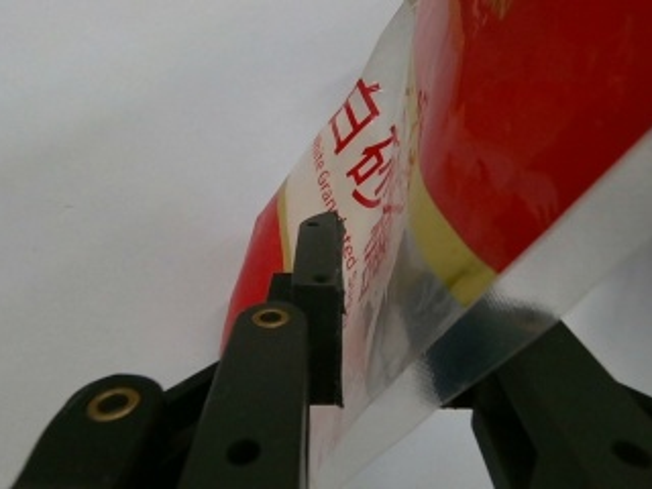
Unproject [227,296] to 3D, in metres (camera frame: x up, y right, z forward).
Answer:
(-0.023, -0.044, 0.199)

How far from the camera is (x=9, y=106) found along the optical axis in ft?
0.68

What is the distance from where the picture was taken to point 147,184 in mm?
214

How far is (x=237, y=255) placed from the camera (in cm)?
21.1

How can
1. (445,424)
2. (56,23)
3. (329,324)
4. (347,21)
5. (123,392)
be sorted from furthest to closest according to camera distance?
(347,21) → (56,23) → (445,424) → (329,324) → (123,392)

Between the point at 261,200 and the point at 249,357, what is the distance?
17.3cm

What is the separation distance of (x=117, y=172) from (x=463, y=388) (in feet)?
0.64

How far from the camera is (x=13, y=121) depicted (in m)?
0.20

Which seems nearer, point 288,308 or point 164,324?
point 288,308

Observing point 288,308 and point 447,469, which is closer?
point 288,308

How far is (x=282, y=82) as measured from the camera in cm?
28.4

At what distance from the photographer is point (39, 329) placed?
16.7 centimetres

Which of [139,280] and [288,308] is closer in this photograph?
[288,308]

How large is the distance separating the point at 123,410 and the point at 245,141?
8.18 inches

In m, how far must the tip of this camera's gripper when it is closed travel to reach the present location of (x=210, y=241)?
0.12

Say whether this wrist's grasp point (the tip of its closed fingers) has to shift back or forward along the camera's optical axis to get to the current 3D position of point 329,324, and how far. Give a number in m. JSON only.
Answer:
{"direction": "back", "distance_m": 0.027}

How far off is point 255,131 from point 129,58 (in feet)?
0.27

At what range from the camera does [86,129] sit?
0.22 meters

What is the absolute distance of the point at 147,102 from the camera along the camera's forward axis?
0.24 meters

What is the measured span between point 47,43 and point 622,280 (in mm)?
383

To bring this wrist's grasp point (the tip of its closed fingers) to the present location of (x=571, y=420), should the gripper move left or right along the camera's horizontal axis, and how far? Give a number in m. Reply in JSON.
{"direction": "right", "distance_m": 0.020}

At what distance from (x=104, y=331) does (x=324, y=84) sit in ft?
0.68

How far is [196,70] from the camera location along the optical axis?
263mm

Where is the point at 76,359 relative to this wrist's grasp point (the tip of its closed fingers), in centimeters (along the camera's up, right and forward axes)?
(-4.2, -10.4, 5.5)

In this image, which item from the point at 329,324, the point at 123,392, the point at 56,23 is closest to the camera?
the point at 123,392

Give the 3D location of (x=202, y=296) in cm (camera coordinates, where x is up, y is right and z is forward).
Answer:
(-2.3, -5.4, 19.5)

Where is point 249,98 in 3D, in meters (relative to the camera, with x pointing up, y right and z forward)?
(0.088, -0.046, 0.267)
